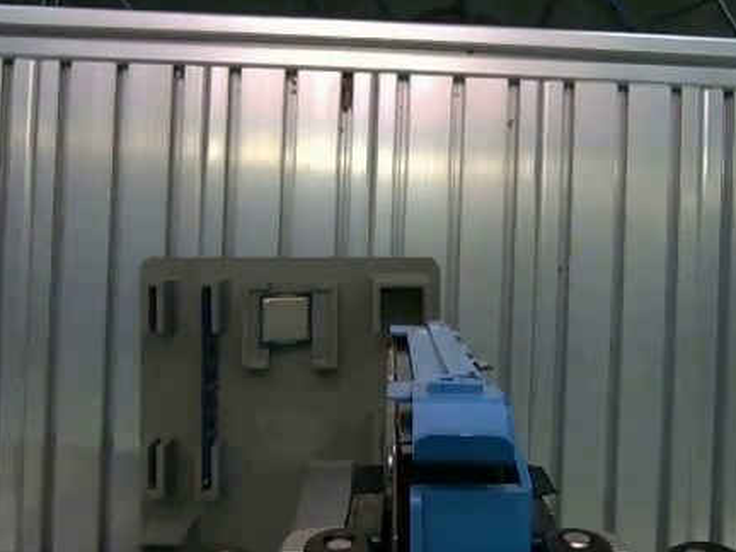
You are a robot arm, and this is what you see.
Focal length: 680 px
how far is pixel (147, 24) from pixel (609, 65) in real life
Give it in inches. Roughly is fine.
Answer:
About 13 in.
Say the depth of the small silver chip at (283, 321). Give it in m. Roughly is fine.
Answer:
About 0.47 m.
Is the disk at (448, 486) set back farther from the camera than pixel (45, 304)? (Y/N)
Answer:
N.
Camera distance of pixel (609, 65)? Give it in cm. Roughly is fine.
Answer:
About 47 cm.
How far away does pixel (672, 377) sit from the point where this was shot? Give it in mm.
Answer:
About 486 mm.
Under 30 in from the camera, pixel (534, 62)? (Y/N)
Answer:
Y.
